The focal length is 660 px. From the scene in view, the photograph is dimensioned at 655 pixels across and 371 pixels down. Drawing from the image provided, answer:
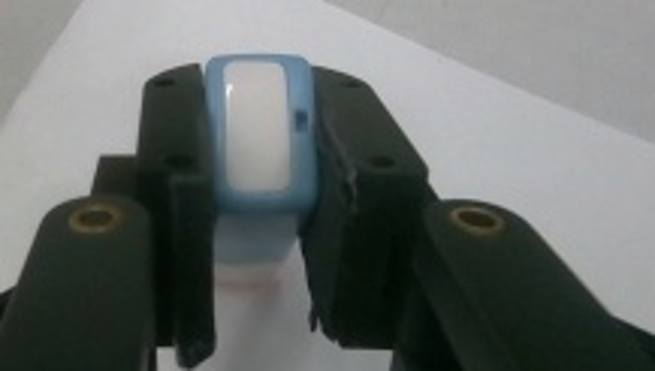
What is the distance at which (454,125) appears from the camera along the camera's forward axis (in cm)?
14.7

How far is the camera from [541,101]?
15.2 cm

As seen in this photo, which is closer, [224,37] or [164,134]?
[164,134]

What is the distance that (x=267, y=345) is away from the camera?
12.6 centimetres

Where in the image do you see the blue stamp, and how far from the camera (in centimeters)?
(255, 146), 10.1 centimeters

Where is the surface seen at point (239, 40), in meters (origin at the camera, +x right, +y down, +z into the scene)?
(-0.020, -0.032, 0.145)

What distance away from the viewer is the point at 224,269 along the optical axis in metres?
0.122

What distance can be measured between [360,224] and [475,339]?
0.024m

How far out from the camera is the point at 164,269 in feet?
0.279

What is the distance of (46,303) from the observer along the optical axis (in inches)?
2.41

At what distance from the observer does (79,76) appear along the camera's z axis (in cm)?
13.6

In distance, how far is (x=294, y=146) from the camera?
0.334ft

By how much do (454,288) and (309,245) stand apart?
0.034m

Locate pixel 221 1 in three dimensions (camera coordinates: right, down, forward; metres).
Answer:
(-0.024, -0.042, 0.148)

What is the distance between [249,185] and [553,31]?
0.306ft

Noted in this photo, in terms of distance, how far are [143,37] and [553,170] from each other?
0.092 meters

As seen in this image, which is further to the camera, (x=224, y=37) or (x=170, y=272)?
(x=224, y=37)

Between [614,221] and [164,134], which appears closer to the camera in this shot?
[164,134]

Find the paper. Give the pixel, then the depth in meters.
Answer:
(535, 200), 0.145 meters
